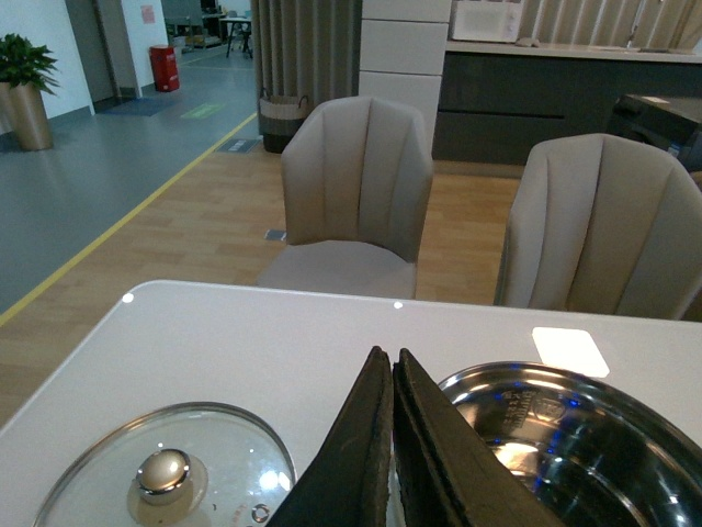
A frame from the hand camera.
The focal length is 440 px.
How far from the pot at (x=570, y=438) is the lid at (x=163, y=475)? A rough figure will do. 14in
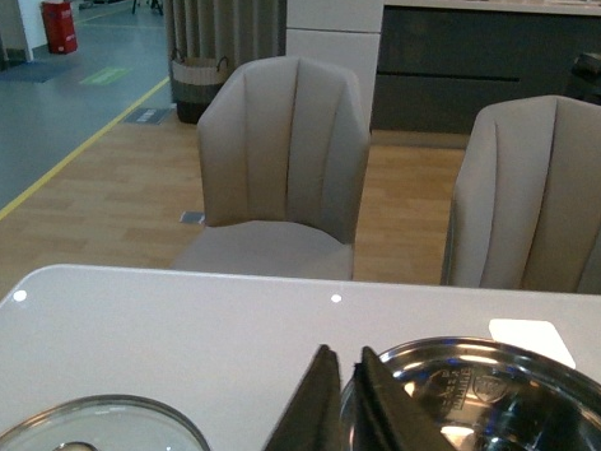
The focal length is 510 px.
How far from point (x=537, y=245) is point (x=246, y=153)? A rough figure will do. 33in
